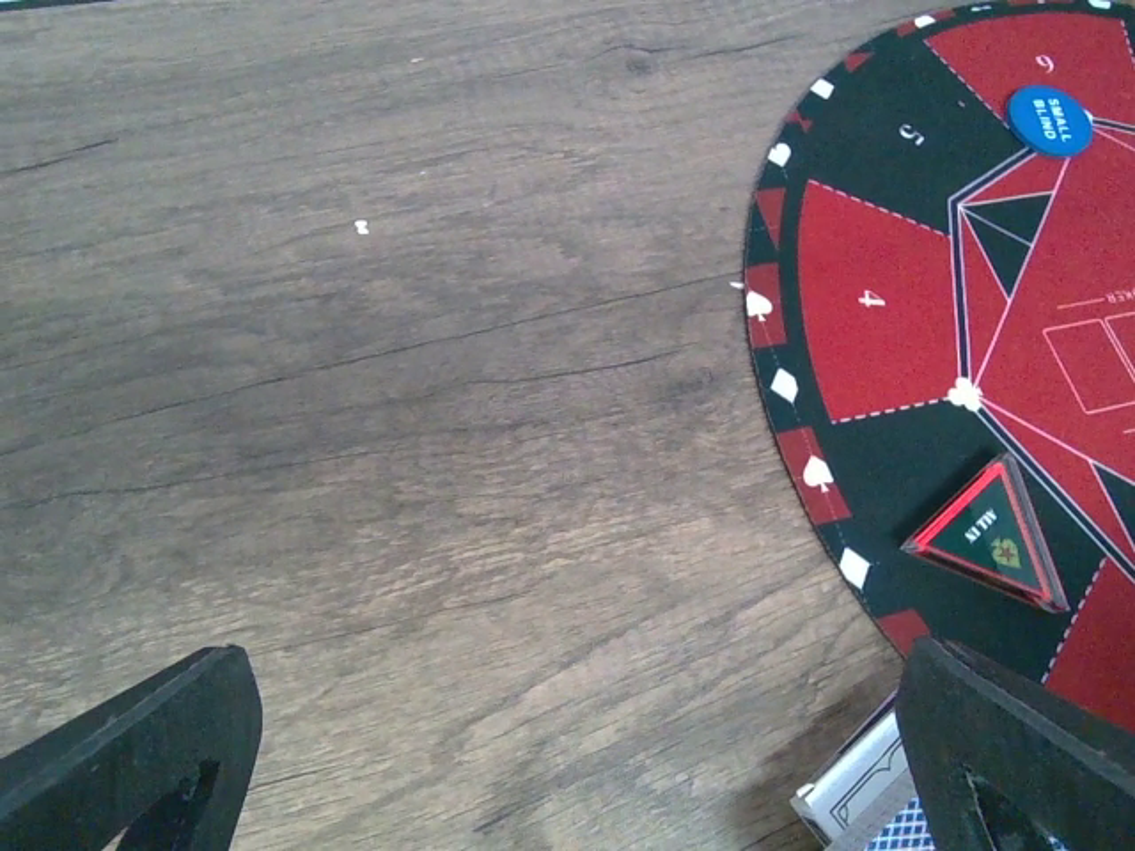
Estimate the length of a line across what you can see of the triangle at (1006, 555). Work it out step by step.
Actual size ~ 6.0 cm
Edges: (954, 499), (1058, 610)
Apparent size = sqrt((1058 - 954)**2 + (610 - 499)**2) = 152 px
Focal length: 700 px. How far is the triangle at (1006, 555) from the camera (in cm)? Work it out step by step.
Depth = focal length * actual size / apparent size = 700 * 6.0 / 152 = 27.6 cm
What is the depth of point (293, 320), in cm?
30.1
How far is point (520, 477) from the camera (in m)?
0.287
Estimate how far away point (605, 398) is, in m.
0.304
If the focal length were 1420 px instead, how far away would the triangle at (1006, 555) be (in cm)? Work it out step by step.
Depth = focal length * actual size / apparent size = 1420 * 6.0 / 152 = 56.1 cm
